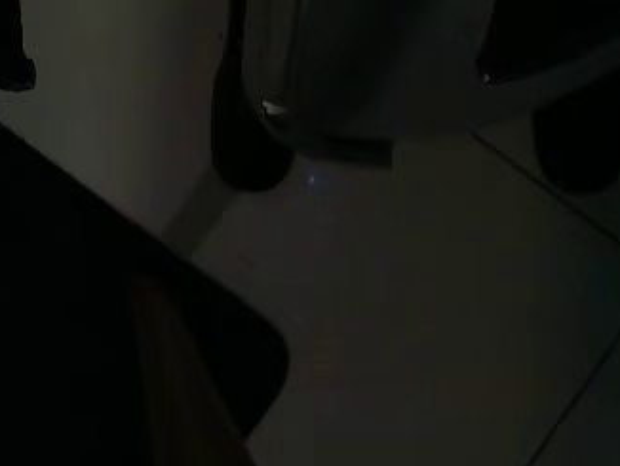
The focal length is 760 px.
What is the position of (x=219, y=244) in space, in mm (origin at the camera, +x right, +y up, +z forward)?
(-76, -9, 636)

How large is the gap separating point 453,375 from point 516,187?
16.7 cm

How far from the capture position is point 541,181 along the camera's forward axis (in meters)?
0.664

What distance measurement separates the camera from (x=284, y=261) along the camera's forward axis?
0.644 m

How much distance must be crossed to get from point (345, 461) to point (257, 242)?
198mm

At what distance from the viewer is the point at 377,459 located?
2.191 ft

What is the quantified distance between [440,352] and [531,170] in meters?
0.171

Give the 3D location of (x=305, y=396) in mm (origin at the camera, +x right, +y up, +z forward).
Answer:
(-6, -136, 655)

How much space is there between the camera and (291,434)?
0.656 metres

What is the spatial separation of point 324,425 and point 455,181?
23.2 cm

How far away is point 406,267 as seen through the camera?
65.7cm

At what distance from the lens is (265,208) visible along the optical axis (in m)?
0.638

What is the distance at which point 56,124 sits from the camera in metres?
0.615

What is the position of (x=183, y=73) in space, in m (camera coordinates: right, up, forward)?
(-0.106, 0.135, 0.622)

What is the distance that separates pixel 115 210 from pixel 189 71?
5.24 inches

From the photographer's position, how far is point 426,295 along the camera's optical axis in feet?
2.170

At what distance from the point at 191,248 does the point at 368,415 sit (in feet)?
0.670

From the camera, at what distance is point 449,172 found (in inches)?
25.84
